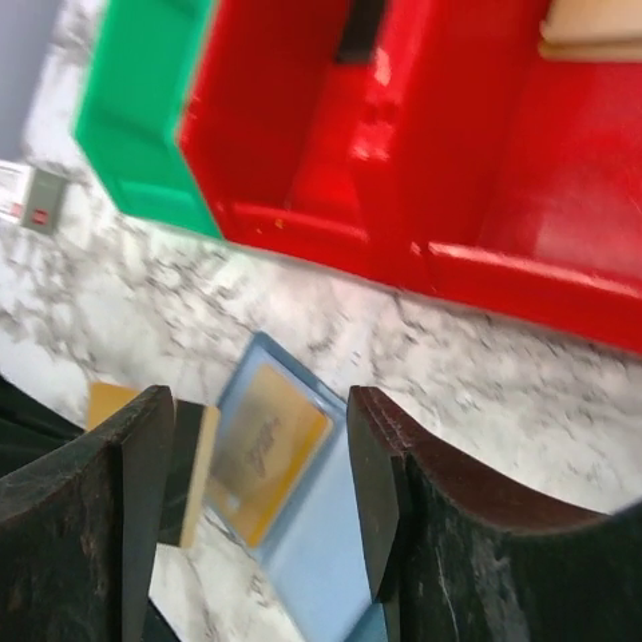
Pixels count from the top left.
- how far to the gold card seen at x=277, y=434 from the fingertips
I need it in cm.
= 16.1
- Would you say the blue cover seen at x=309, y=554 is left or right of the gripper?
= right
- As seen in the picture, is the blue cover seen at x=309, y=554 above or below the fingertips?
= below
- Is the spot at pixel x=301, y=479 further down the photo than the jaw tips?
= yes
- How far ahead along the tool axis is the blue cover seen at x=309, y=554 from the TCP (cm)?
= 1.3
